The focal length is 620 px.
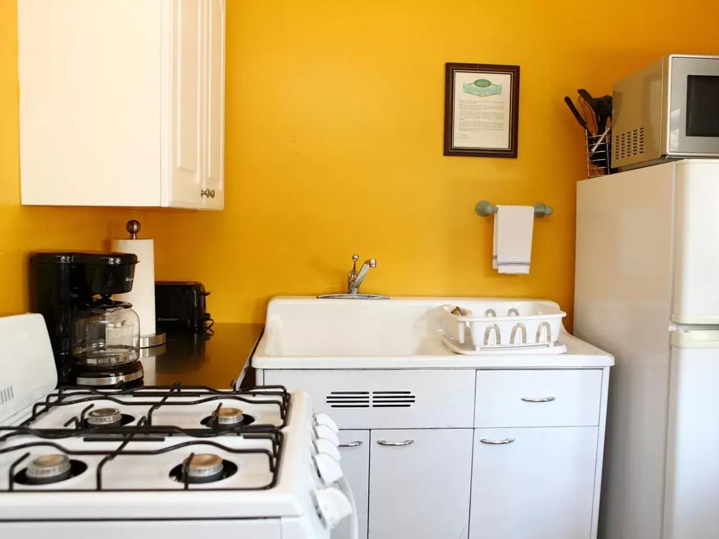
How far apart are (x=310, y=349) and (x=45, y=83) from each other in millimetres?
1286

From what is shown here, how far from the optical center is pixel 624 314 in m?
1.97

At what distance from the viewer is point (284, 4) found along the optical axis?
2352 mm

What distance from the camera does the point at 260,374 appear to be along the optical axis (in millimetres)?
1782

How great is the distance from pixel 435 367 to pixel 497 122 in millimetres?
1093

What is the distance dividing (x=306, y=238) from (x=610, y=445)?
1318 millimetres

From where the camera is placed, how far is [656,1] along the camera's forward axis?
245 cm

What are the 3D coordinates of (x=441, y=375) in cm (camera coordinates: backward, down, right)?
(-186, 32, 25)

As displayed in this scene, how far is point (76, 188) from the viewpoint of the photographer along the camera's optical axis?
1.48 meters

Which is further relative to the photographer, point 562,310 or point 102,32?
point 562,310

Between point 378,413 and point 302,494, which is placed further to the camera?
point 378,413

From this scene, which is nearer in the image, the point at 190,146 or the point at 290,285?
the point at 190,146

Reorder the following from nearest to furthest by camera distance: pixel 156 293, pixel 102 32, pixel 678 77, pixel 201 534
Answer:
pixel 201 534 < pixel 102 32 < pixel 678 77 < pixel 156 293

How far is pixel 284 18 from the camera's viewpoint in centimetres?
236

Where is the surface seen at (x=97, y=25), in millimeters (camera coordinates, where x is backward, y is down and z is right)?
(-1455, -577, -619)

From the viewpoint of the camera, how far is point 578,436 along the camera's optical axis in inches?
75.4

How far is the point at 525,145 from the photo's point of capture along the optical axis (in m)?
2.46

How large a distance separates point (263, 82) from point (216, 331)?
967 millimetres

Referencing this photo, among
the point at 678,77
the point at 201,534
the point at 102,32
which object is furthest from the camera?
the point at 678,77

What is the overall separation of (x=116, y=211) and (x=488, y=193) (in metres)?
1.41

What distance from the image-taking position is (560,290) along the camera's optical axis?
2507 millimetres

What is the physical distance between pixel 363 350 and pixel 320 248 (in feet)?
1.43

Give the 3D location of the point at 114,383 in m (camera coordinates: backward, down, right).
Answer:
(-1.45, 0.27, -0.58)
